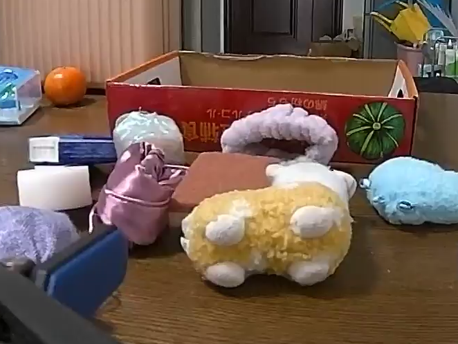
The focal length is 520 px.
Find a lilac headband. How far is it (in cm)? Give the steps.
Position in the image: (281, 136)
Opposite edges: (231, 125), (338, 138)
Apparent span = sqrt((338 - 231)**2 + (138 - 125)**2) = 108 px
Real span ~ 9.6 cm
Distance = focal length * real span / apparent span = 520 * 9.6 / 108 = 46.2 cm
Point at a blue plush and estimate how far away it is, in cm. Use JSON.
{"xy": [423, 189], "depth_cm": 37.7}
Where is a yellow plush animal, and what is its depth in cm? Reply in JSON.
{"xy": [271, 233], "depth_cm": 29.4}
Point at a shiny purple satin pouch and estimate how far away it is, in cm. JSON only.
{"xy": [140, 195], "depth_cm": 33.1}
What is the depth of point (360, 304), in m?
0.290
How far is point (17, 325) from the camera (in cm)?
6.6
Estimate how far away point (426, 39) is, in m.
2.557
